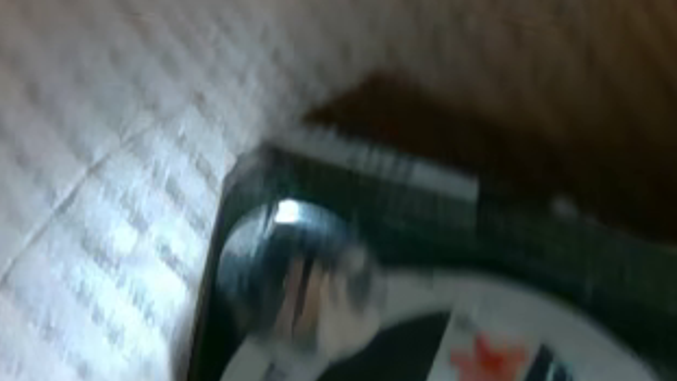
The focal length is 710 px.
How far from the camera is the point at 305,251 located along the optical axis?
0.261ft

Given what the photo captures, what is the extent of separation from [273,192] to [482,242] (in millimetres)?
24

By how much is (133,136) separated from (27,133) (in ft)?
0.050

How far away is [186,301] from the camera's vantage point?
0.107m

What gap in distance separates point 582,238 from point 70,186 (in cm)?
7.1

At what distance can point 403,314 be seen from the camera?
0.078 m

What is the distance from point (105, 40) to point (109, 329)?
1.69 inches

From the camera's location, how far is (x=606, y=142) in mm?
87

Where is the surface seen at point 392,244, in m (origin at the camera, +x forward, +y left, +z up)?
(0.077, -0.006, -0.006)

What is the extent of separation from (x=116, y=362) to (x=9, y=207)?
2.8 centimetres

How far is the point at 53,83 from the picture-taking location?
0.101m

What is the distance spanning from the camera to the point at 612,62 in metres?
0.084

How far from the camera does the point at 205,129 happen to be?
0.098 metres

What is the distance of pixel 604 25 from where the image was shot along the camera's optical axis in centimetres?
8.4

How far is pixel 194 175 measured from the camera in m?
0.101

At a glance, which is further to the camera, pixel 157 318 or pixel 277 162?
pixel 157 318

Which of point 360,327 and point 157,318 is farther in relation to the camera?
point 157,318

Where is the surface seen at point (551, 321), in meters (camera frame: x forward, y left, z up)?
(0.075, -0.024, -0.014)

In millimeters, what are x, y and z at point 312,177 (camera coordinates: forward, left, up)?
(80, 3, 1)

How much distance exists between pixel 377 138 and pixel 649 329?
0.042 meters
